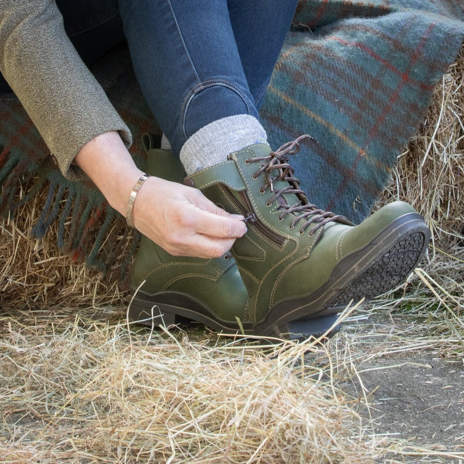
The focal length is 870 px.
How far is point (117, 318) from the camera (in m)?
1.379
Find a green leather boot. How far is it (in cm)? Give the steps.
Location: (305, 245)
Edges: (186, 179), (390, 288)
Size in the image = √((390 − 186)² + (288 − 179)²) = 231 px
Real size ≈ 29.2 cm
Distance = focal length × real size / size in the image = 870 × 29.2 / 231 = 110.0 cm
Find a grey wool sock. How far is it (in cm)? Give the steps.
Location: (219, 141)
Edges: (180, 160), (259, 121)
Size in the image = √((259 − 180)² + (160 − 121)²) = 88 px
Real size ≈ 11.1 cm
Distance = focal length × real size / size in the image = 870 × 11.1 / 88 = 109.7 cm
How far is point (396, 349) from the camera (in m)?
1.171
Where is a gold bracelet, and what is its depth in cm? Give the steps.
Location: (133, 199)
Edges: (127, 225), (143, 174)
Size in the image = √((143 − 127)² + (225 − 174)²) = 53 px
Real size ≈ 6.4 cm
Distance = focal length × real size / size in the image = 870 × 6.4 / 53 = 105.1 cm
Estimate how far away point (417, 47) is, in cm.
145.8
